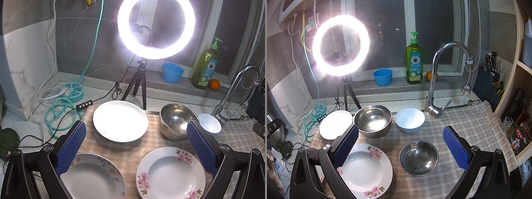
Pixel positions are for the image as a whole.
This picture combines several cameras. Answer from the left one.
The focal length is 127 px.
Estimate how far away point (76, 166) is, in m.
0.24
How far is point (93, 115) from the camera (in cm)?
41.1
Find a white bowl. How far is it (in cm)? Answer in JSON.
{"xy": [209, 123], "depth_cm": 42.3}
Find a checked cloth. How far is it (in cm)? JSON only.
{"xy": [155, 142], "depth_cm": 37.2}
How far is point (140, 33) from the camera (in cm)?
39.8
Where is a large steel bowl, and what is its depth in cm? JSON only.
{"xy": [177, 122], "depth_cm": 42.5}
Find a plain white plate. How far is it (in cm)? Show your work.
Location: (120, 120)
Endpoints: (92, 117), (148, 125)
Size in the image = sqrt((148 - 92)^2 + (125 - 117)^2) = 57 px
Physical size ≈ 17.9 cm
Distance from the camera = focal length * physical size / size in the image = 127 * 17.9 / 57 = 39.9 cm
